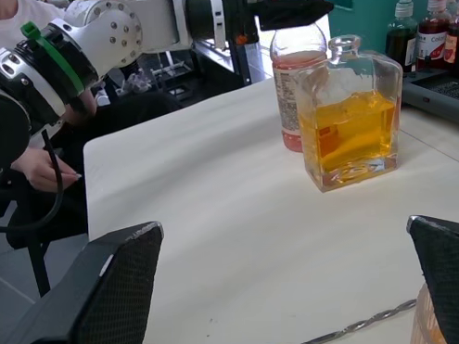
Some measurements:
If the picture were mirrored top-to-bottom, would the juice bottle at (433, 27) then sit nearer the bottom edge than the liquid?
yes
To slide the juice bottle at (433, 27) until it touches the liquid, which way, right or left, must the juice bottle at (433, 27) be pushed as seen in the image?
left
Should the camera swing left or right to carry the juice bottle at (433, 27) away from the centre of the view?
left
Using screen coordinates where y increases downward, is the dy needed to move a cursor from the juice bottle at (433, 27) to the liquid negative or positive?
positive
